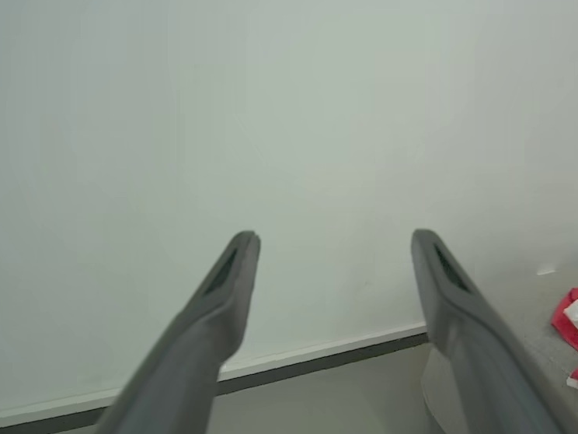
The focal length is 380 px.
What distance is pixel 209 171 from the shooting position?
589mm

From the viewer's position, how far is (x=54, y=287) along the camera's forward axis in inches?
22.95

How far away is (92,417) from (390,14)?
0.841 meters

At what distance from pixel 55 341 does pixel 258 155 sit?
1.411 feet

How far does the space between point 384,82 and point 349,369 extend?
24.83 inches

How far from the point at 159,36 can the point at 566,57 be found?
0.798 metres

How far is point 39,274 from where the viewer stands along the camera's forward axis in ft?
1.864

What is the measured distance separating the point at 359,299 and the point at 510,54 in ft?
1.905

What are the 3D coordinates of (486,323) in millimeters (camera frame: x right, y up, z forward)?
(38, -21, 70)

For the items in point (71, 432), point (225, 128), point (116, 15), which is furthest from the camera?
point (71, 432)

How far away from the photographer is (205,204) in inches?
23.95

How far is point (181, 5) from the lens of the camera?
0.487 metres

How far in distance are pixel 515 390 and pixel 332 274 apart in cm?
70.7

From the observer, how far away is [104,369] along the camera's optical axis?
669 mm

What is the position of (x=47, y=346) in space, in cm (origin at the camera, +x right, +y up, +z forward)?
(-37.5, -20.2, 61.8)

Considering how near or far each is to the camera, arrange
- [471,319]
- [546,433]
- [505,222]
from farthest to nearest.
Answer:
[505,222]
[471,319]
[546,433]

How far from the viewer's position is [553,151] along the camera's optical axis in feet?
2.733

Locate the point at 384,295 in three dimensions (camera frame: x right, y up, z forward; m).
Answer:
(0.215, -0.176, 0.835)

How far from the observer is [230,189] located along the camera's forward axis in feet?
2.006

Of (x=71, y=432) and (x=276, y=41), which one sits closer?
(x=276, y=41)

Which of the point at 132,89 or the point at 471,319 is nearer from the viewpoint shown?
the point at 471,319

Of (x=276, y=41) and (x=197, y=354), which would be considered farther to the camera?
(x=276, y=41)

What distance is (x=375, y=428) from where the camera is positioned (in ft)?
2.392
